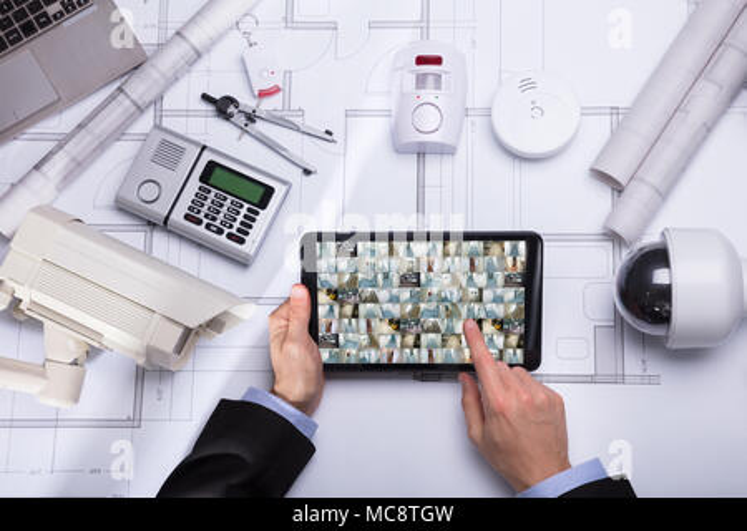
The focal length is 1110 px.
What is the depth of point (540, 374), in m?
1.185
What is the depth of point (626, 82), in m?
1.220
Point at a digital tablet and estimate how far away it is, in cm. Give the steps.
Location: (424, 297)
Opposite edges: (312, 299), (541, 297)
Size in the image = √((541 - 312)² + (299 - 297)²) = 229 px
Real size ≈ 23.9 cm
Depth = focal length × real size / size in the image = 1110 × 23.9 / 229 = 115.8 cm
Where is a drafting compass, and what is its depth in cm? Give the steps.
Location: (251, 120)
Opposite edges: (203, 95), (336, 141)
Size in the image = √((336 - 203)² + (141 - 95)²) = 141 px
Real size ≈ 15.4 cm
Depth = focal length × real size / size in the image = 1110 × 15.4 / 141 = 121.2 cm
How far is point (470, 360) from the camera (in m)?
1.164
